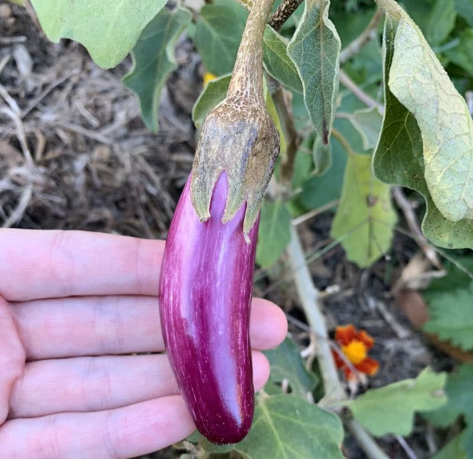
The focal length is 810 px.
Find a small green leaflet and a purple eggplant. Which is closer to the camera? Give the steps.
Small green leaflet: pixel (155, 60), depth ≈ 28.4 cm
Purple eggplant: pixel (210, 314), depth ≈ 21.9 cm
Comparison: 21.9 < 28.4
Closer: purple eggplant
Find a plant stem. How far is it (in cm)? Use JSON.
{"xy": [314, 318], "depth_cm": 35.4}
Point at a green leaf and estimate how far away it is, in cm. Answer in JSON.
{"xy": [289, 431], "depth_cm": 28.1}
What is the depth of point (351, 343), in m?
0.35
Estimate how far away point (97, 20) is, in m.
0.22
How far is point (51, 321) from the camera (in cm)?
28.9
